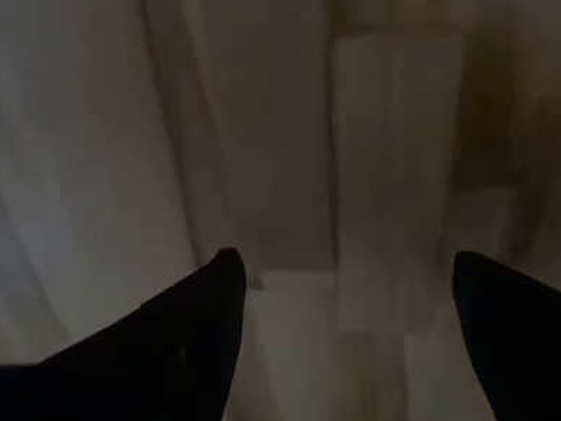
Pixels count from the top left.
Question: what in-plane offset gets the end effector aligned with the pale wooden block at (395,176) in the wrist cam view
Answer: right by 0.010 meters and up by 0.020 meters

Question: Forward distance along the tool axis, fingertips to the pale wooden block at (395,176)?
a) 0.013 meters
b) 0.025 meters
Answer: a) 0.013 meters

